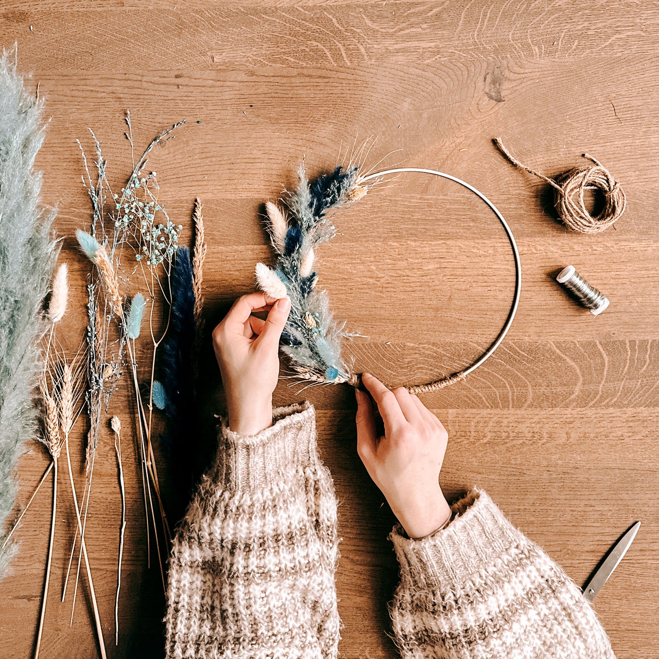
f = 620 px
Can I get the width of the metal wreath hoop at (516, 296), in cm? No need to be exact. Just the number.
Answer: 22
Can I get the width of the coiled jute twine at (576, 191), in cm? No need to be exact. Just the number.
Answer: 8
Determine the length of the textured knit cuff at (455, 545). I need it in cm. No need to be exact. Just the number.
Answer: 12
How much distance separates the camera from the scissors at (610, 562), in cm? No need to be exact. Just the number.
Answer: 67
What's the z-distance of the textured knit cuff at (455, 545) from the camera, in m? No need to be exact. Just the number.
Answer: 0.63
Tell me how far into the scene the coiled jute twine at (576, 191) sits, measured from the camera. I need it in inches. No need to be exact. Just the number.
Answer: 26
